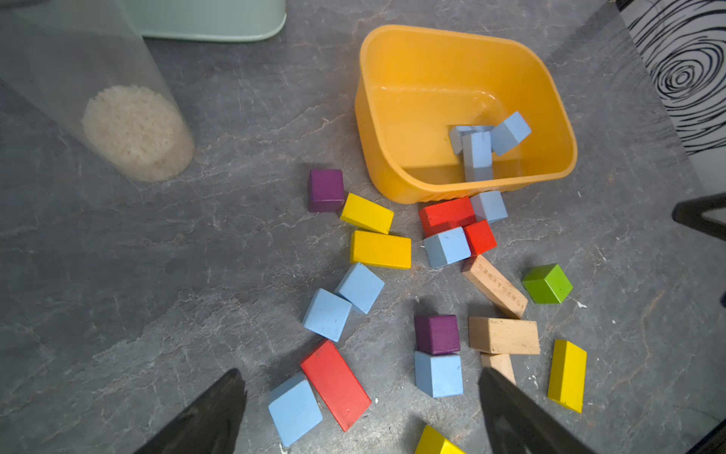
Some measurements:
### Turn the image a quarter turn anticlockwise: which of the blue block @ (439, 380) or the blue cube @ (329, 309) is then nearer the right-hand edge?
The blue block

### Is a leftward move in the image the correct choice for getting from the blue cube @ (329, 309) to the blue block @ (439, 380)?
No

### Would you disagree or agree that, from the camera's view, the blue block @ (439, 380) is not on the gripper's left?
Agree

